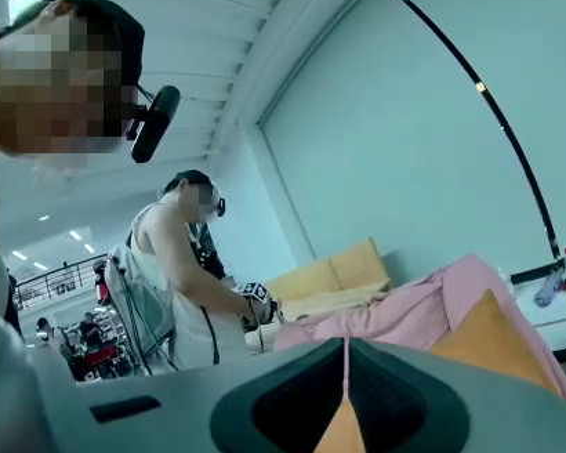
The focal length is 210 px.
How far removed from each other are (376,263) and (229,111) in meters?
2.222

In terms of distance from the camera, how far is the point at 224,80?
77.29 inches

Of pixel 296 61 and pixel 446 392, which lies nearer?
pixel 446 392

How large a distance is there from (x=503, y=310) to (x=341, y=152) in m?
1.428

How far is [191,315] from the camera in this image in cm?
64.5

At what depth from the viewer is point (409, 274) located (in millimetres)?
1192

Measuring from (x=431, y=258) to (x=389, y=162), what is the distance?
2.204ft

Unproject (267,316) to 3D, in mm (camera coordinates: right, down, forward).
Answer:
(-73, 351, 797)

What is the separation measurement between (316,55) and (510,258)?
2002 millimetres

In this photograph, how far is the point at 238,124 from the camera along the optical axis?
2.312 metres

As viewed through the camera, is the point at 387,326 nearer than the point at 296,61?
Yes

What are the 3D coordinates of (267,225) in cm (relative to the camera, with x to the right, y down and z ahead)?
(-16.4, -0.7, 219.6)

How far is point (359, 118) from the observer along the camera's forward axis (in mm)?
1274

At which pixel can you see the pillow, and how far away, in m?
(496, 343), 0.173 m

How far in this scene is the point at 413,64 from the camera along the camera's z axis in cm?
87.8

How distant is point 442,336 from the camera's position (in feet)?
1.180

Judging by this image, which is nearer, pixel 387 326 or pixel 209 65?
pixel 387 326

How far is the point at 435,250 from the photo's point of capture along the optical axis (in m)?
1.012
